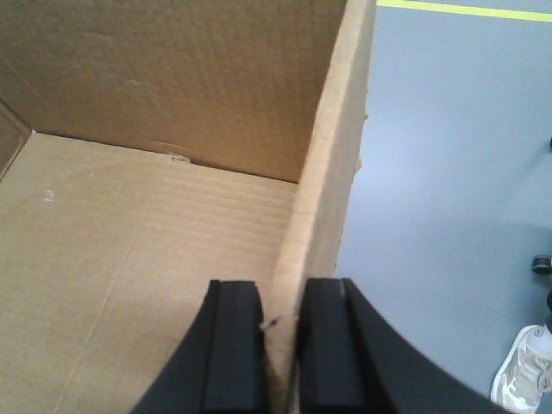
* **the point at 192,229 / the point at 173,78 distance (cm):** 11.6
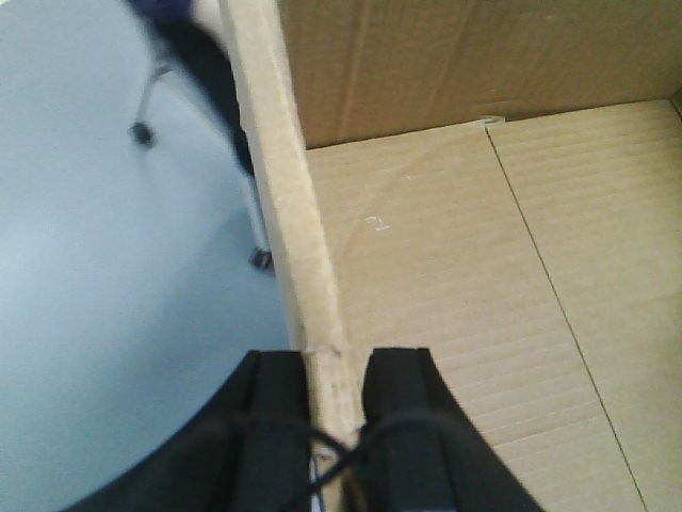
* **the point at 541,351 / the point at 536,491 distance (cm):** 7.2
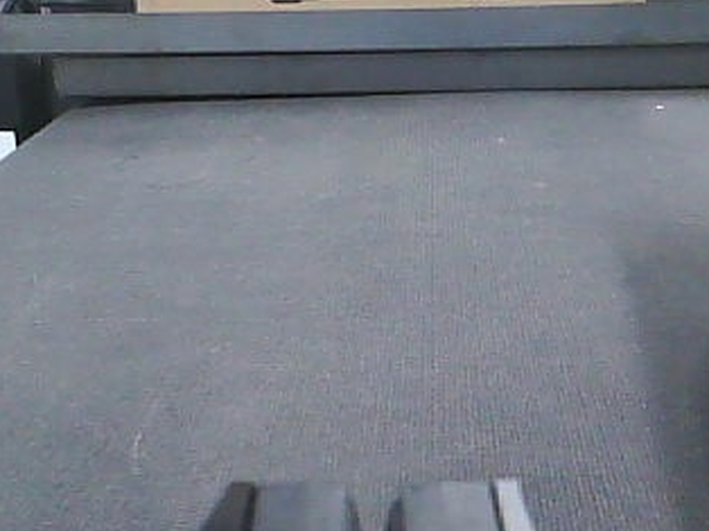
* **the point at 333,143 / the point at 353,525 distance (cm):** 78.7
